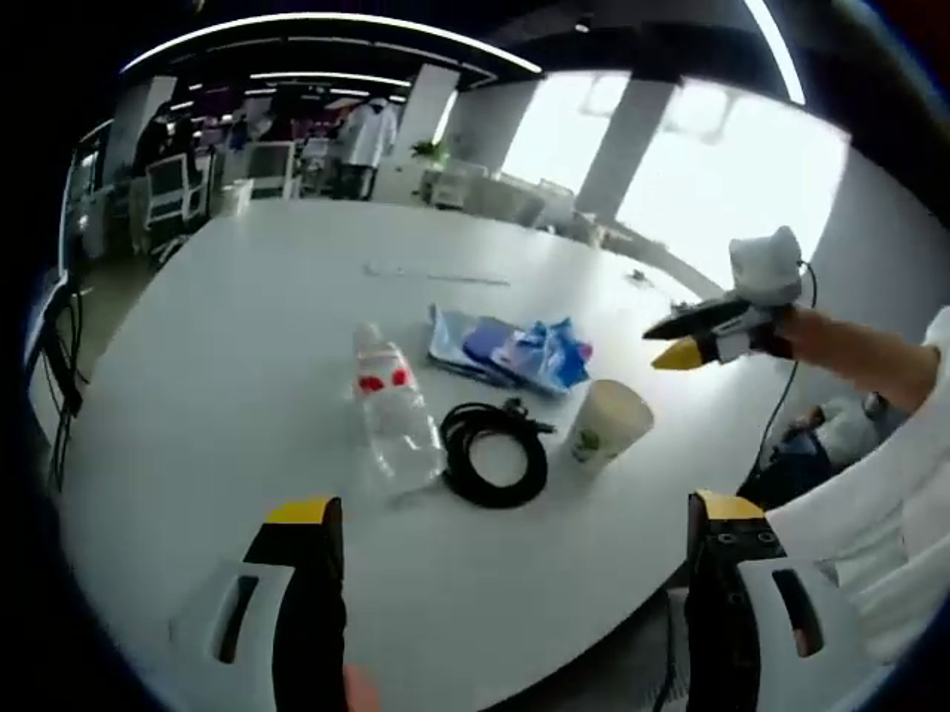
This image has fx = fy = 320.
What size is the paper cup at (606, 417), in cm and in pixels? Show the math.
Physical size ≈ 8.8 cm
Opposite edges: (570, 450), (635, 392)
Size in the image = √((635 − 570)² + (450 − 392)²) = 87 px
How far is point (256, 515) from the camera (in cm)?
15.8
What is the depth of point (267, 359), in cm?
27.1
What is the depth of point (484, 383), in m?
0.37
